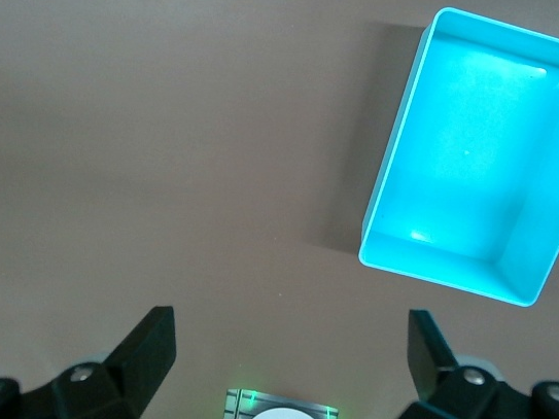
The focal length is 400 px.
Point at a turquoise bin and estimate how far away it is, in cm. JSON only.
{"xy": [510, 112], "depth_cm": 55.2}
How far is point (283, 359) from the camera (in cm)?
66.6
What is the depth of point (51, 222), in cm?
62.0
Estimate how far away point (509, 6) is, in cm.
51.9
